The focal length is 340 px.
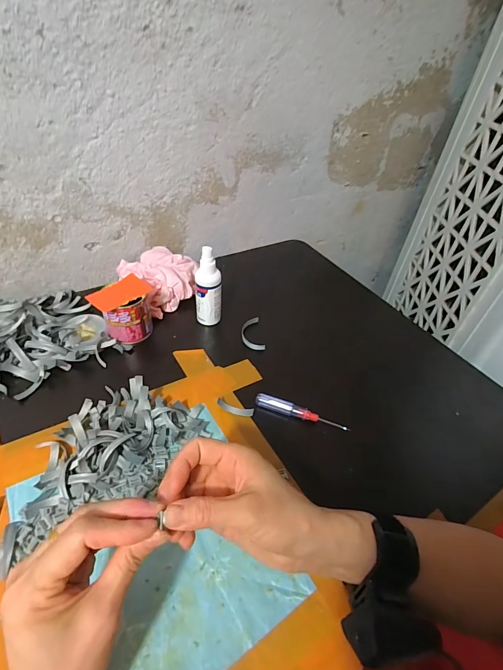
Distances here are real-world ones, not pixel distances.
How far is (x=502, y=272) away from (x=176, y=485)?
2.037ft

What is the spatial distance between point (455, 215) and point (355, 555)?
0.70m

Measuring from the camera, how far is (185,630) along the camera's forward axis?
278 millimetres

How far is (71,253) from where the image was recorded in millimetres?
546

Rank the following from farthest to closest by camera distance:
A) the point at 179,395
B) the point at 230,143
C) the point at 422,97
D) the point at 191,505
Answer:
the point at 422,97
the point at 230,143
the point at 179,395
the point at 191,505

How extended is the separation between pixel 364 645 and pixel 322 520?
7.8cm

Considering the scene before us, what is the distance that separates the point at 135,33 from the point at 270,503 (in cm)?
55.5

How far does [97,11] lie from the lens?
0.40 meters

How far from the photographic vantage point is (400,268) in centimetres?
94.2

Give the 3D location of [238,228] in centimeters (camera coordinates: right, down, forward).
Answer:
(-2.7, -21.7, 68.8)

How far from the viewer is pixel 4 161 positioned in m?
0.43

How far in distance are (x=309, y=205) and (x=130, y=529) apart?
70.2 cm

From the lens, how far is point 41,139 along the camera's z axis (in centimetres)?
44.0

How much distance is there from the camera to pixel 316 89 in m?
0.59

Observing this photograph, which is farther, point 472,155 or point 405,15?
point 472,155

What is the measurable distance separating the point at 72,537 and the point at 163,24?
22.37 inches

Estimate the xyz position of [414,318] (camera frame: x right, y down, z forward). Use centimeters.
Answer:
(41.1, -4.2, 85.0)

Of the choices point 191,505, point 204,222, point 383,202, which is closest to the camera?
point 191,505

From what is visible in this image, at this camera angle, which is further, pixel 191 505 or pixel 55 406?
pixel 55 406

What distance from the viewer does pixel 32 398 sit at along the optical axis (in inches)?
17.05

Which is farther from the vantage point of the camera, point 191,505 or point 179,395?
point 179,395

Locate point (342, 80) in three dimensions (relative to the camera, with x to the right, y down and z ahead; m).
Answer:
(0.163, -0.458, 0.608)

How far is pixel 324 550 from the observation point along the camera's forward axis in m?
0.25
